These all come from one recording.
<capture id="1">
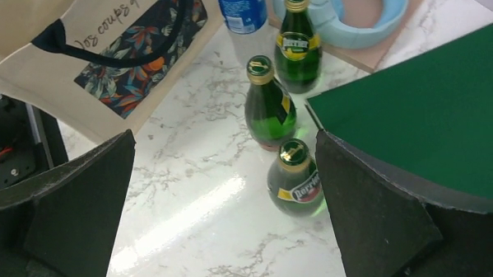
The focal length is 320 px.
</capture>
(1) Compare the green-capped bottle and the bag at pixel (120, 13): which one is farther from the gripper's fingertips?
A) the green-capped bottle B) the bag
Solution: B
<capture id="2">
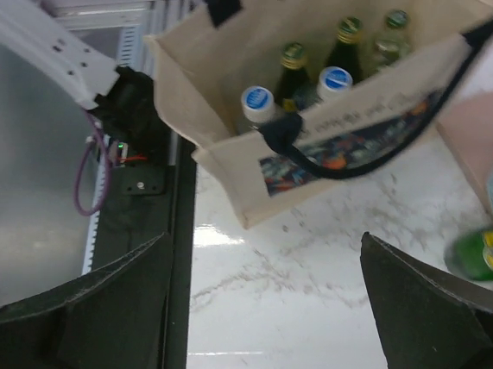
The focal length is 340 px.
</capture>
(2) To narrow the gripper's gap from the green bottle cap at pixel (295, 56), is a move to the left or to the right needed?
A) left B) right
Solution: B
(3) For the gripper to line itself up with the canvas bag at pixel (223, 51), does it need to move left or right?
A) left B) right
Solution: A
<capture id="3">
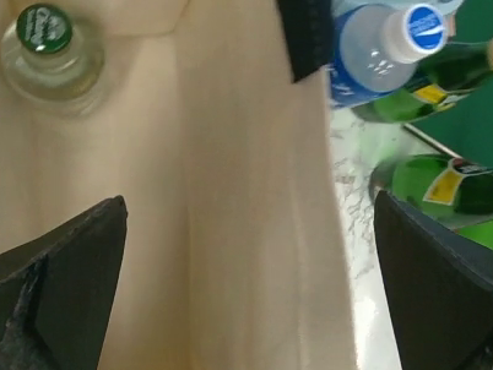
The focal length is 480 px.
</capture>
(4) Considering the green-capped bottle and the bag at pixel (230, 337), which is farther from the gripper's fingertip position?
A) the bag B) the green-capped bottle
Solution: B
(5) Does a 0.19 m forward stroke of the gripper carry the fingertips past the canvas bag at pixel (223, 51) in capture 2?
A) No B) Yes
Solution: A
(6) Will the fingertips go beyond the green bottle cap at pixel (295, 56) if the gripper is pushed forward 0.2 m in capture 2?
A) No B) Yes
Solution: A
